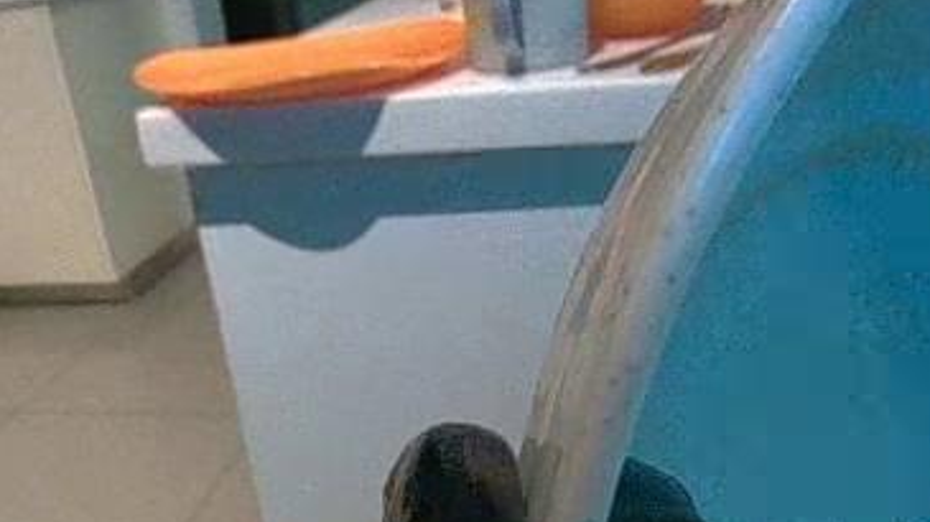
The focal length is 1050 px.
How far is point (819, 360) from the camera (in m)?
0.13
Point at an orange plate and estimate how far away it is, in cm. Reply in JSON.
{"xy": [263, 82], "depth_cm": 57.7}
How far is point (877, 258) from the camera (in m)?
0.13
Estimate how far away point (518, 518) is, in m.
0.07
